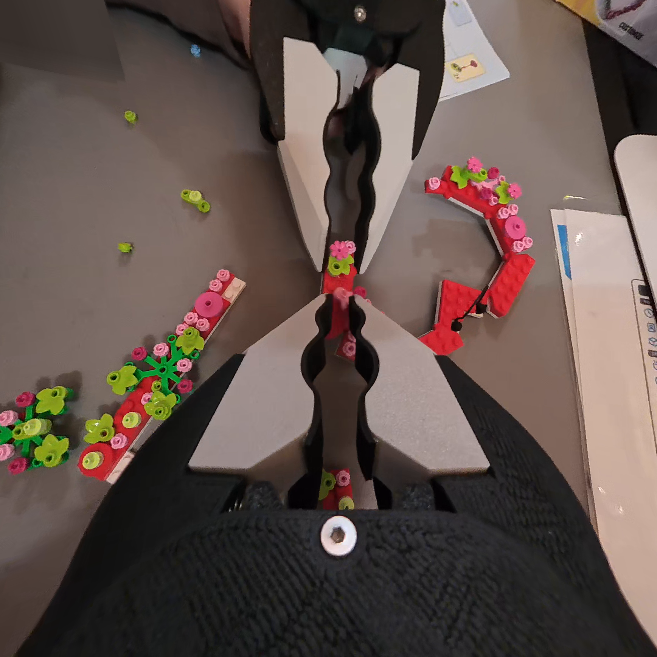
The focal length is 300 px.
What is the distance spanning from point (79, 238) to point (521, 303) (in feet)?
0.966

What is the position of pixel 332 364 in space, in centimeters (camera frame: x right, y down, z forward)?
(0.3, 2.2, 18.8)

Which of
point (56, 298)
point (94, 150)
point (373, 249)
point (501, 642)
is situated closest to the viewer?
point (501, 642)

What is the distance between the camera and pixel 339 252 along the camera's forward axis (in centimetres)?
15.4

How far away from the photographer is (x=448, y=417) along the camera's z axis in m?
0.074

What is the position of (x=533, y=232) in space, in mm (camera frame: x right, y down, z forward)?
(151, -71, 216)

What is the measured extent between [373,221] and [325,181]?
0.031 m

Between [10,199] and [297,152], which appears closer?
[297,152]

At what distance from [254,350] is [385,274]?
0.426 feet

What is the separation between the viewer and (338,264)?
0.157 m

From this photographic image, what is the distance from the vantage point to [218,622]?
43 millimetres

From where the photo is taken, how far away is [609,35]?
27.1 cm

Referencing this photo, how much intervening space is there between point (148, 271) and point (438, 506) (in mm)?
207

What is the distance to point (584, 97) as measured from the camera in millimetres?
251

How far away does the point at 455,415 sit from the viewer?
75 millimetres

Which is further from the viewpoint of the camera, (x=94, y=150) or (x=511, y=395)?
(x=94, y=150)

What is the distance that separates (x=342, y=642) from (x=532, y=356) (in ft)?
0.664

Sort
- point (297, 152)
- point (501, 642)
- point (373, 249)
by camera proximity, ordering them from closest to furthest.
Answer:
point (501, 642) → point (297, 152) → point (373, 249)

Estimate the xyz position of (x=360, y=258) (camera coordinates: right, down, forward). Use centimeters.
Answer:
(1.8, -3.9, 16.7)

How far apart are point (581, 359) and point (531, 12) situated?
33.2 centimetres

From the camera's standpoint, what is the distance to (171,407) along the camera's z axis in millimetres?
166

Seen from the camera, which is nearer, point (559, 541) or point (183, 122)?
point (559, 541)

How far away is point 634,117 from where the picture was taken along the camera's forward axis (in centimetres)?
24.7
